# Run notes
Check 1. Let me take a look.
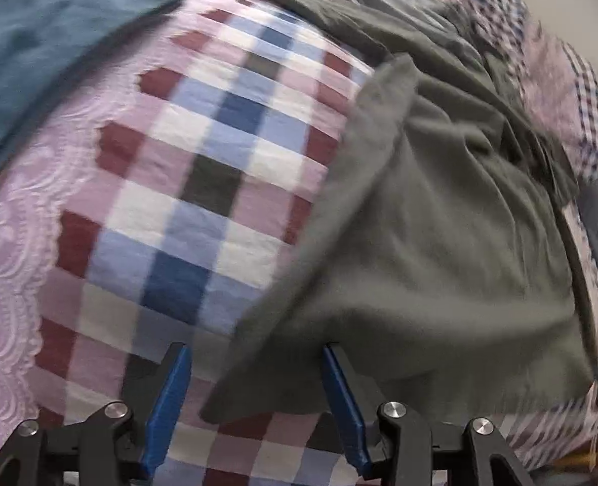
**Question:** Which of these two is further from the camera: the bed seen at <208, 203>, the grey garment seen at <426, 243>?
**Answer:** grey garment

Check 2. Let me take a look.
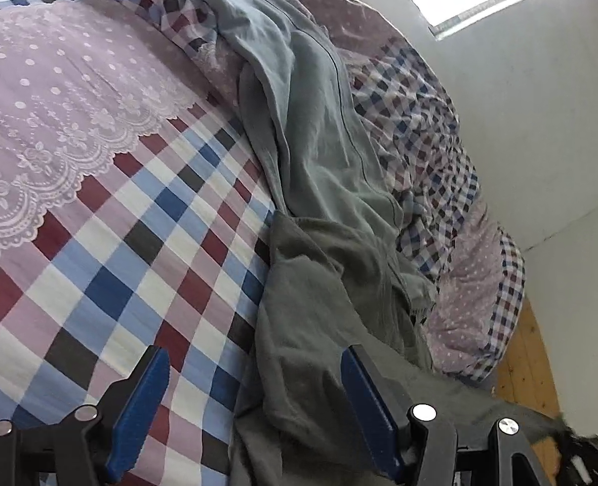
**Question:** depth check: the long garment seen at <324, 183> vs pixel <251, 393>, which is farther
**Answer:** long garment seen at <324, 183>

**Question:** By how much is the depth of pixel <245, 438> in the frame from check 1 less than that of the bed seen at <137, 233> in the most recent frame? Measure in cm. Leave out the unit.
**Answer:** 5.6

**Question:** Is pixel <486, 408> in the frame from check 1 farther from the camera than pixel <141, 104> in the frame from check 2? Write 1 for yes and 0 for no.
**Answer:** 0

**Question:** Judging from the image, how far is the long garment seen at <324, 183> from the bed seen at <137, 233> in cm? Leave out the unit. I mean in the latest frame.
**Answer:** 28.8

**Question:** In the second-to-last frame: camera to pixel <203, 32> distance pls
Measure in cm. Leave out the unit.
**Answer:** 16.7

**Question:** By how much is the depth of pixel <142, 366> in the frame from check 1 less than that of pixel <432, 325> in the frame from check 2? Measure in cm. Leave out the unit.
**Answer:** 63.5

